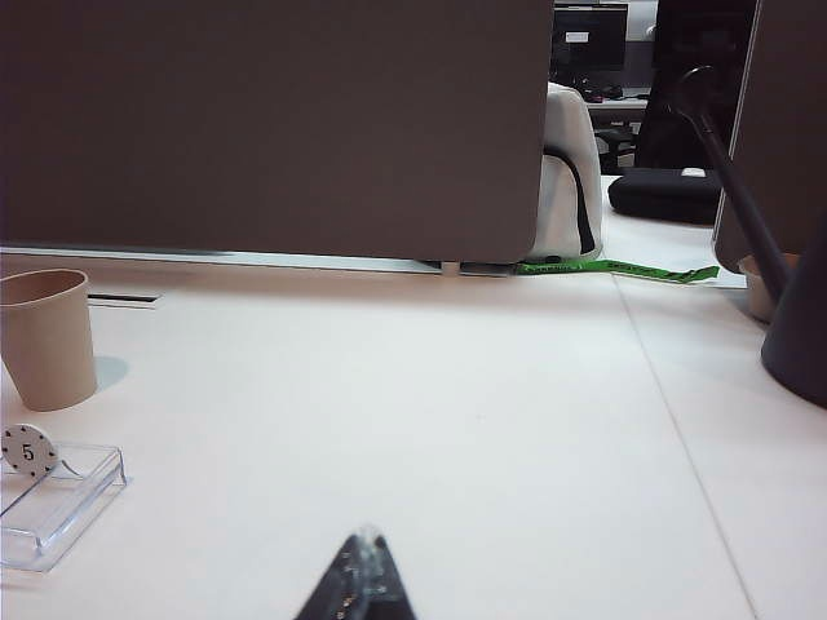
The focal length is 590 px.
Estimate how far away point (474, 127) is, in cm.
64.6
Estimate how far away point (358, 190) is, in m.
0.694
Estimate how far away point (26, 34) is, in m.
0.675
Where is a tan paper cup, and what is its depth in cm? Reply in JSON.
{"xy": [44, 310], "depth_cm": 42.4}
